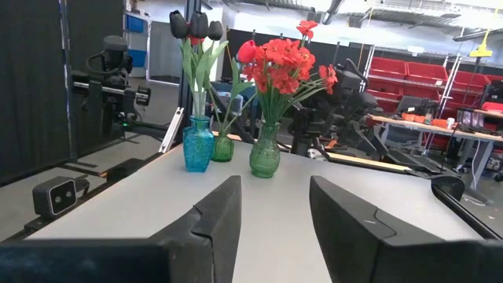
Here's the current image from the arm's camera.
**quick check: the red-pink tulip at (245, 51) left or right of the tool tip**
left

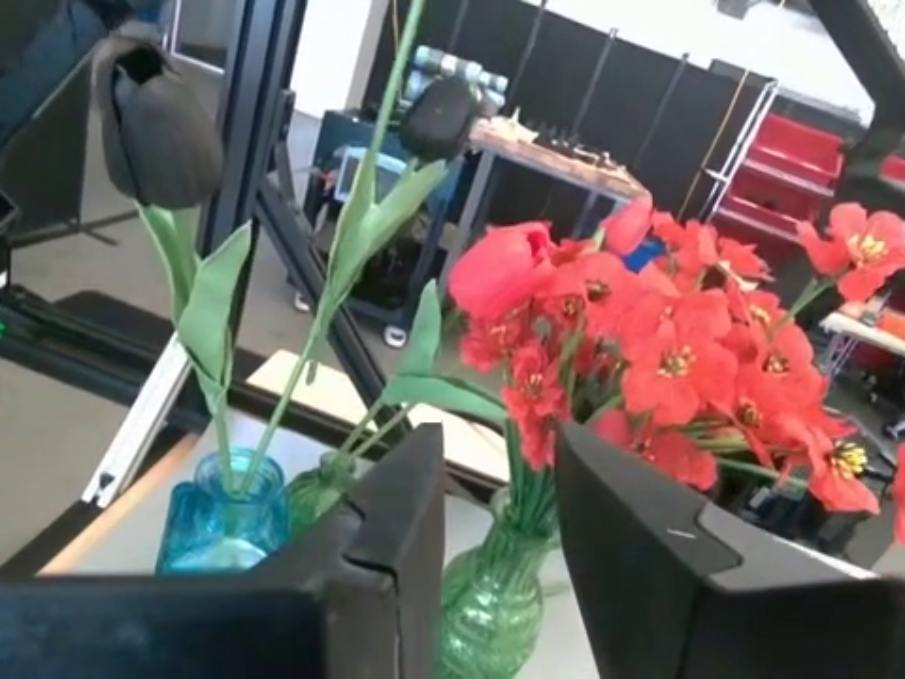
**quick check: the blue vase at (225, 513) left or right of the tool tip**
left

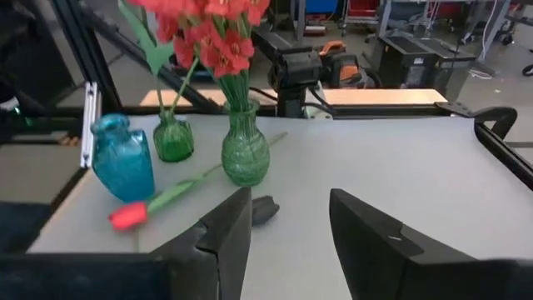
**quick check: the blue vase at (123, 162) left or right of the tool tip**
left

